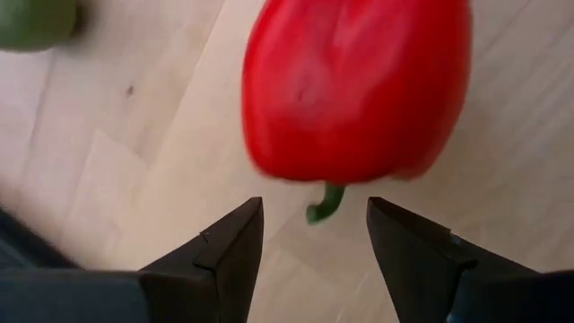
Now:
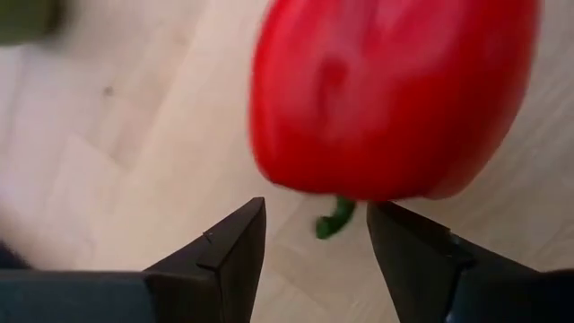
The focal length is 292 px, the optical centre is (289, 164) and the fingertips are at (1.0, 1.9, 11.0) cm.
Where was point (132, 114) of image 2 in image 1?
[153, 111]
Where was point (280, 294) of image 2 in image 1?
[294, 273]
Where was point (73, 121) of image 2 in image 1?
[97, 119]
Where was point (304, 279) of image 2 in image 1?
[315, 259]
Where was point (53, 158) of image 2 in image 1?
[80, 153]
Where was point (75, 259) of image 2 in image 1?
[103, 246]
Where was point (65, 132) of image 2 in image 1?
[90, 129]
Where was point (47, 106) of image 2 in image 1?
[73, 105]
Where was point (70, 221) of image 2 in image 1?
[97, 211]
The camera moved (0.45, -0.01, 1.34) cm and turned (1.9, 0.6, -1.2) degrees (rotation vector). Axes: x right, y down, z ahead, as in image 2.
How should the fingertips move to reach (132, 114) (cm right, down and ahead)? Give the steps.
Same point in image 1: (153, 111)
Lens distortion: small
With the camera's turn undone = (153, 111) rotated by (-1.9, -0.6, 1.2) degrees = (151, 118)
Disparity in x = 151 - 132 = 19 px
Pixels from centre = 151 - 289 = -138 px
Depth = (focal length · move right - pixels from centre · move ahead) / disparity = (292 · 0.45 - (-138) · 1.34) / 19 = (131.4 - (-184.92)) / 19 = 316.32 / 19 = 16.6 cm
Right of the camera = (x - centre x) · depth / focal length = (132 - 289) · 16.6 / 292 = -8.9 cm
Down from the camera = (y - centre y) · depth / focal length = (114 - 164) · 16.6 / 292 = -2.8 cm
From the fingertips = (right, down, depth) - fingertips = (-8.9, -2.8, 16.6) - (1.0, 1.9, 11.0) = (-9.9, -4.7, 5.6) cm
Between the fingers? no
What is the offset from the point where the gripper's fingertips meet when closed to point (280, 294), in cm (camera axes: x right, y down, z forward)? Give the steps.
Same point in image 1: (294, 273)
Lens distortion: small
With the camera's turn undone = (294, 273) rotated by (-1.9, -0.6, 1.2) degrees = (289, 284)
Disparity in y = 284 - 294 = -10 px
Pixels from centre = 284 - 164 = 120 px
Depth = (focal length · move down - pixels from centre · move ahead) / disparity = (292 · (-0.01) - 120 · 1.34) / (-10) = (-2.92 - 160.8) / (-10) = -163.72 / (-10) = 16.4 cm
Right of the camera = (x - centre x) · depth / focal length = (280 - 289) · 16.4 / 292 = -0.5 cm
Down from the camera = (y - centre y) · depth / focal length = (294 - 164) · 16.4 / 292 = 7.3 cm
From the fingertips = (right, down, depth) - fingertips = (-0.5, 7.3, 16.4) - (1.0, 1.9, 11.0) = (-1.5, 5.4, 5.4) cm
Between the fingers? no
